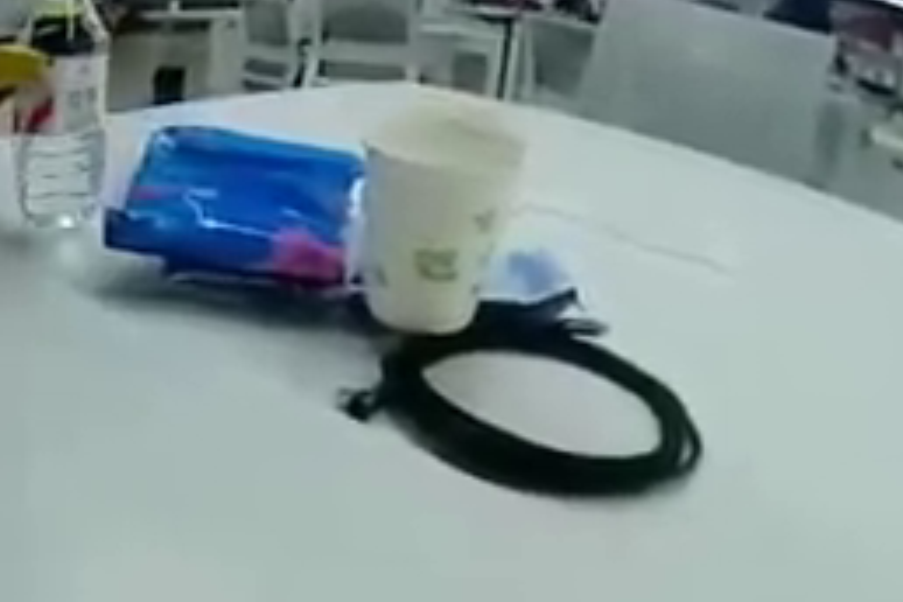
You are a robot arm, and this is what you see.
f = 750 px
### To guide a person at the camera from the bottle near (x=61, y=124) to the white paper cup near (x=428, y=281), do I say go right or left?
right

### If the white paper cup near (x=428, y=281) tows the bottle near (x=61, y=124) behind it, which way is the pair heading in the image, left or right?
right

